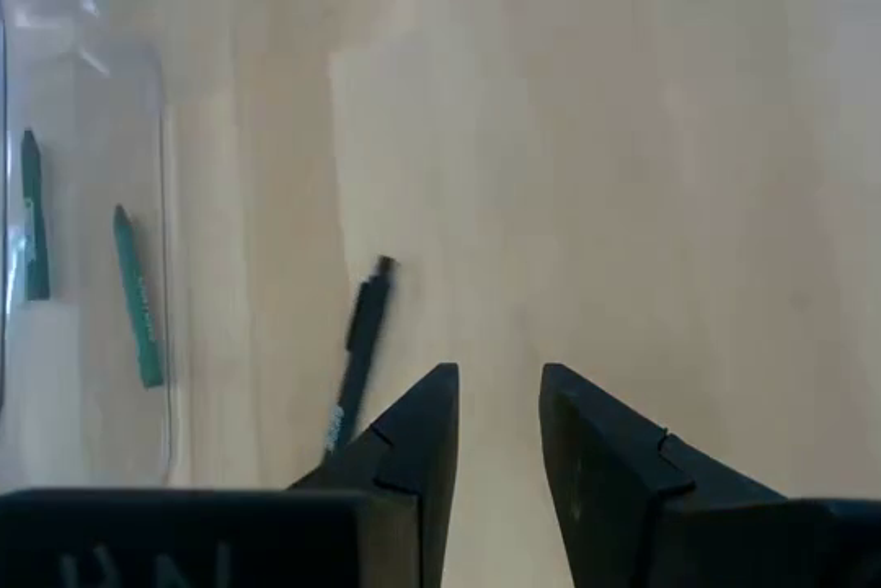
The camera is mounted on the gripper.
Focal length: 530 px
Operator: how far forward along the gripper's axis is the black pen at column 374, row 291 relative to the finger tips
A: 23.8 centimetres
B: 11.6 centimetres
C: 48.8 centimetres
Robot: B
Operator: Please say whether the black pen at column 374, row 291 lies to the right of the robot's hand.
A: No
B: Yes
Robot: A
